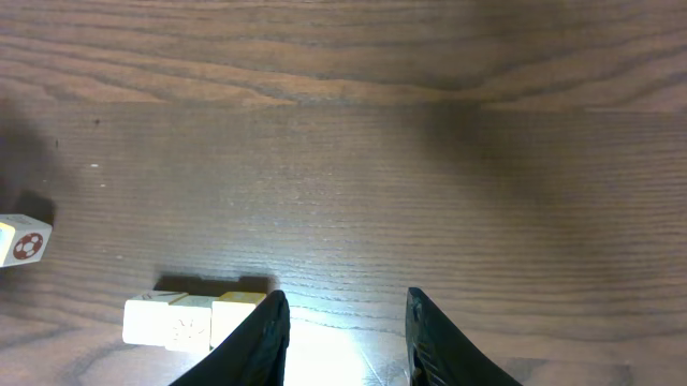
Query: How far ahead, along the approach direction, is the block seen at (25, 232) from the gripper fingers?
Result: 5.6 inches.
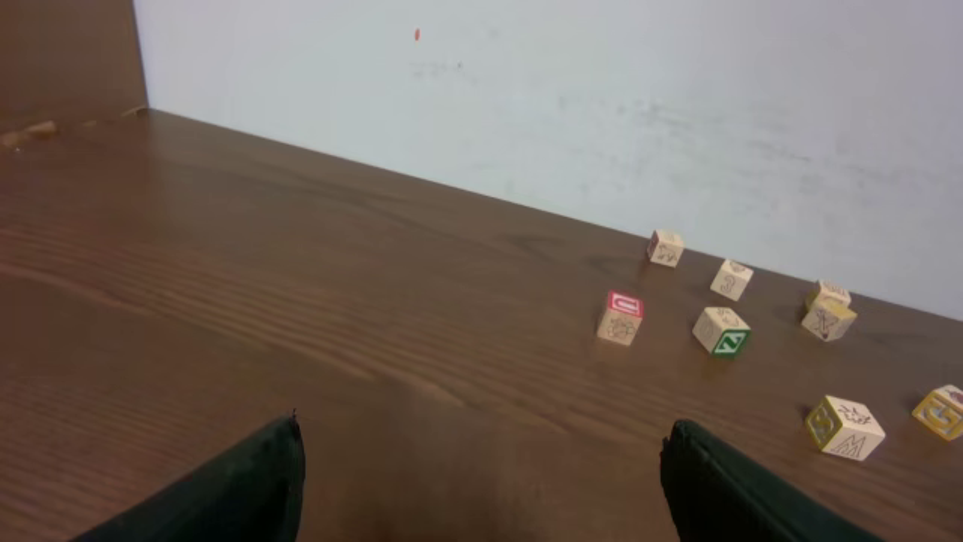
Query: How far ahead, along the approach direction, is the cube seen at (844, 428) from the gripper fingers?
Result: 7.3 inches.
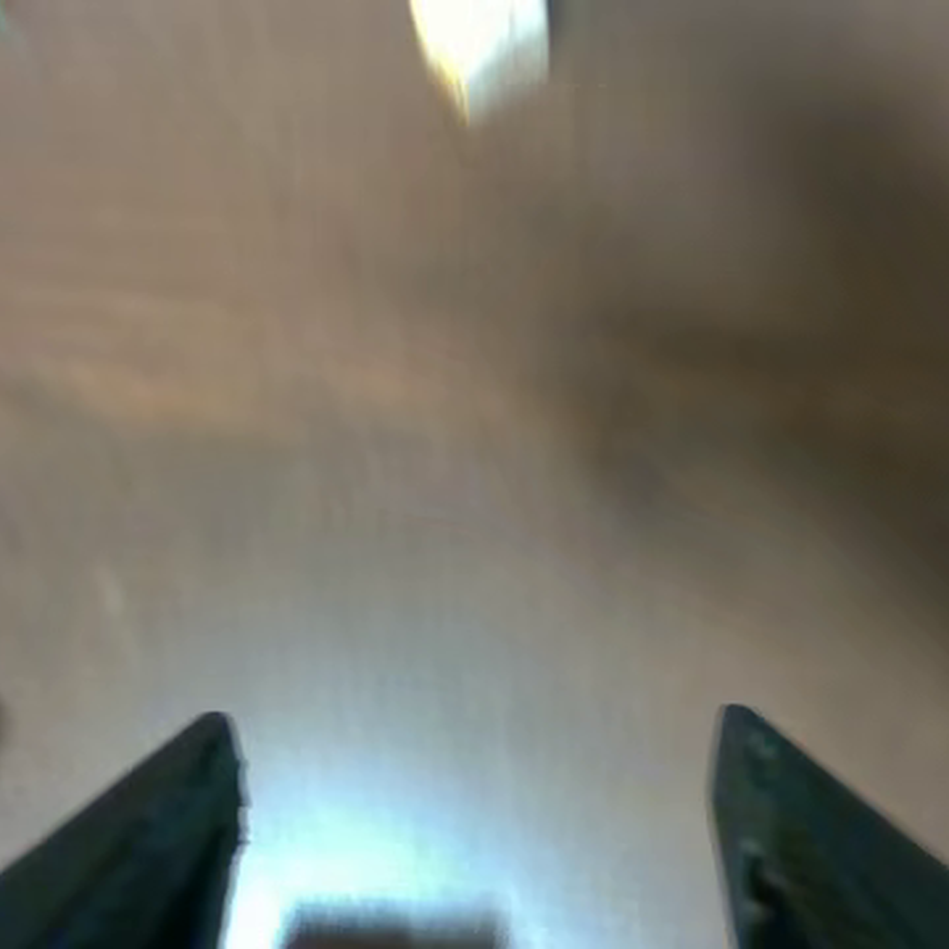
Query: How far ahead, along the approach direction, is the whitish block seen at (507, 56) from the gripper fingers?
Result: 8.2 inches.
